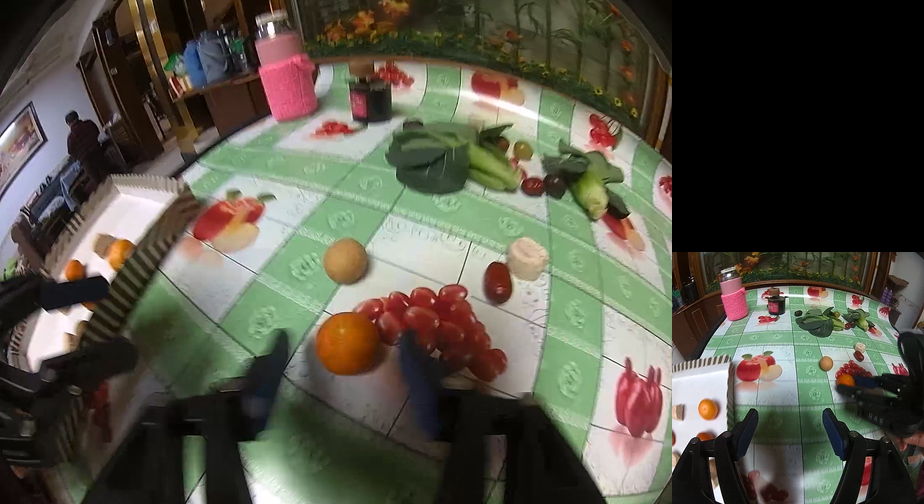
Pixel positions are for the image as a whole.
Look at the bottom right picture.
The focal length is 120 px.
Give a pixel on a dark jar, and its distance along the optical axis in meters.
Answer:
(776,306), 0.319 meters

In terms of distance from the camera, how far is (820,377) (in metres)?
0.218

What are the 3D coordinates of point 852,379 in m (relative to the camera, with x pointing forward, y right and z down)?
(0.190, 0.093, 0.002)

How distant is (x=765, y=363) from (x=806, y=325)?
6.33 inches

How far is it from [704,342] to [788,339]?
239 millimetres

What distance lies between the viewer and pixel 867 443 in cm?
6.6

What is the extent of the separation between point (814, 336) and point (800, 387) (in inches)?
5.91

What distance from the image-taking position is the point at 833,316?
1.036 feet

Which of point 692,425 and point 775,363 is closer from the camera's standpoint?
point 692,425

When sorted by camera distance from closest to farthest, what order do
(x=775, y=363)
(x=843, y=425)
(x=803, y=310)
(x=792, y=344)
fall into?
(x=843, y=425) → (x=775, y=363) → (x=792, y=344) → (x=803, y=310)

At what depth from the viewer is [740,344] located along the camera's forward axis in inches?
9.98

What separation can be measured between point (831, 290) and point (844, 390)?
0.458 m

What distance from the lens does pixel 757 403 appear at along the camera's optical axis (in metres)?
0.180

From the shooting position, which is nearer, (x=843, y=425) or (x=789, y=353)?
(x=843, y=425)

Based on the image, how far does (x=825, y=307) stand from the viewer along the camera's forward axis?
1.363 feet

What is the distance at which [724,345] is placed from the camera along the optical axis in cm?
25.1

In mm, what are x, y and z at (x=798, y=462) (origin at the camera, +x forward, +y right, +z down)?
(133, 3, 115)

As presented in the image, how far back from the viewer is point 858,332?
0.333m

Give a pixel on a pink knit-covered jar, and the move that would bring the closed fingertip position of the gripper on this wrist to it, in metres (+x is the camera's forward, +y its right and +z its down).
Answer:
(733, 300), offset (0.132, -0.176, -0.267)
